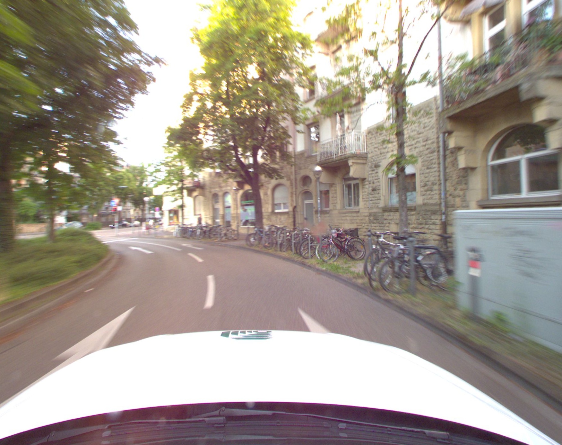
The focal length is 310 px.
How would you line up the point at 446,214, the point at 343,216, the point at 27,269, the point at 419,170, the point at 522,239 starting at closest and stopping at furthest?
the point at 522,239
the point at 27,269
the point at 446,214
the point at 419,170
the point at 343,216

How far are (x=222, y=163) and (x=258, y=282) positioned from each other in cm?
1468

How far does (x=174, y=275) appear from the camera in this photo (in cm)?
841

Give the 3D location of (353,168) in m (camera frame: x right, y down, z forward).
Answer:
(3.50, -2.64, 15.91)

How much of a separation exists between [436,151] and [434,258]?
729 cm

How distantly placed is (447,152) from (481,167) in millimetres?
1552

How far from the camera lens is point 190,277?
803cm

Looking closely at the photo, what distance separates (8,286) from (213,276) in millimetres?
4465

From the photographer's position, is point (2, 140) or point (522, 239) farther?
point (2, 140)

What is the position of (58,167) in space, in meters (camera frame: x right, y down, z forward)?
(-10.06, -2.45, 12.80)

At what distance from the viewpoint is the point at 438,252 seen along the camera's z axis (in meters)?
6.35

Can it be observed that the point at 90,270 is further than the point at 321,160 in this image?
No

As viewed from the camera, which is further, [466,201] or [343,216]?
[343,216]

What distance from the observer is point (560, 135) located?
7.84 meters

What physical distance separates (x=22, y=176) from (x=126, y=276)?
25.1ft

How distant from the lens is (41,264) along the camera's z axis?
21.1ft

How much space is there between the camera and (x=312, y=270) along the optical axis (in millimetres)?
9505

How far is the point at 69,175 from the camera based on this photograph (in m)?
13.4

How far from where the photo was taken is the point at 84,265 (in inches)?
327

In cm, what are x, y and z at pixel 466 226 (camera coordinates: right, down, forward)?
(269, 5, 499)

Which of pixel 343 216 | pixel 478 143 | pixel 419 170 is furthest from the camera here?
pixel 343 216

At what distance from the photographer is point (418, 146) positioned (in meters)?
13.0

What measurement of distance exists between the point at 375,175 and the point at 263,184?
34.9 feet
